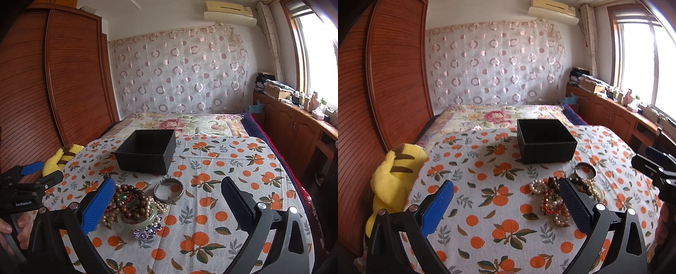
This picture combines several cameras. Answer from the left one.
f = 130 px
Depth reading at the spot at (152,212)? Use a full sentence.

From the lens, the spot at (152,212) is about 187 mm away.

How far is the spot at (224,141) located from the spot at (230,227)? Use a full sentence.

The vector from the spot at (224,141) to the spot at (230,227) has a length of 277 mm.

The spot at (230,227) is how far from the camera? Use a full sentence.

The z-distance from the camera to the spot at (230,227) is 160 mm.

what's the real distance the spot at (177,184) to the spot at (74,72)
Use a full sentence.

The 3D distance between the spot at (177,184) and the spot at (74,72) comes to 1177 mm.

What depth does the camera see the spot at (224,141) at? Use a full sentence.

In this image, the depth of the spot at (224,141) is roughly 385 mm.

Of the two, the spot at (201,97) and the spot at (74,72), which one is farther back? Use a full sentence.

Of the spot at (201,97) and the spot at (74,72), the one sitting further away is the spot at (201,97).

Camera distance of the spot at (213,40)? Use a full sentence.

Seen from the camera, the spot at (213,40) lies at a depth of 1492 mm.

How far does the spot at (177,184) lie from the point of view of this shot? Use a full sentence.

Looking through the camera, the spot at (177,184) is about 265 mm away.

